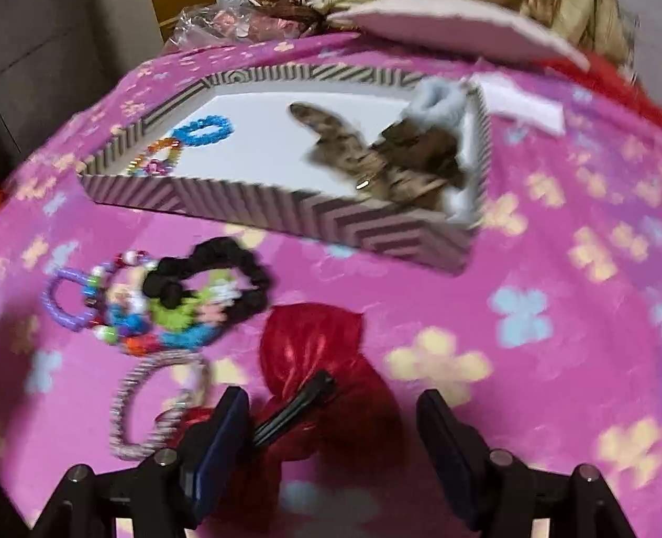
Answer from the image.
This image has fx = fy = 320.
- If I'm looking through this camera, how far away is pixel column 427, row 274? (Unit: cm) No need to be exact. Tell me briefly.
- The camera is separated from pixel column 427, row 274 by 16 cm.
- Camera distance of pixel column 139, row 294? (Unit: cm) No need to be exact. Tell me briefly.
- Pixel column 139, row 294 lies at roughly 16 cm from the camera.
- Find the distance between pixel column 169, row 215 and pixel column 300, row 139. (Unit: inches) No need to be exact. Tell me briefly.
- A string stretched from pixel column 169, row 215 to pixel column 300, row 139 would measure 5 in.
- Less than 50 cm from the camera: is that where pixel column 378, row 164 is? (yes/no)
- yes
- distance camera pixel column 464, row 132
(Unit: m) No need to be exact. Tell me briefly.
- Seen from the camera, pixel column 464, row 132 lies at a depth of 0.26 m.
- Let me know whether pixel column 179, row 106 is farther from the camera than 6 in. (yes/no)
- yes
